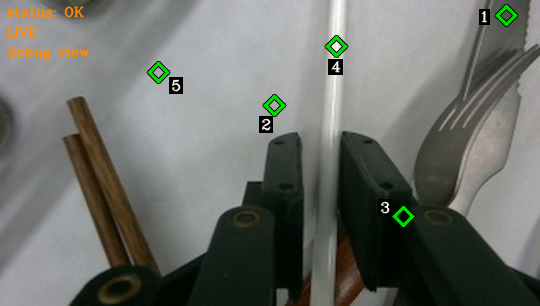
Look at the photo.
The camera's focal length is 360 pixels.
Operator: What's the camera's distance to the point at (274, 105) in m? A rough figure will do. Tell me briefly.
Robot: Depth: 0.12 meters.
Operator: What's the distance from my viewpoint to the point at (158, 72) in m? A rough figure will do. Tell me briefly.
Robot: About 0.11 meters.
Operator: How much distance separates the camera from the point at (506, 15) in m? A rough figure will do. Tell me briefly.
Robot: The depth is 0.11 meters.
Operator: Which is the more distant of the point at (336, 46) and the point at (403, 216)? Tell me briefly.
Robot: The point at (336, 46) is deeper.
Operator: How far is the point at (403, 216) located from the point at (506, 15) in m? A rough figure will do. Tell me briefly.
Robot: I'd say 0.09 meters.
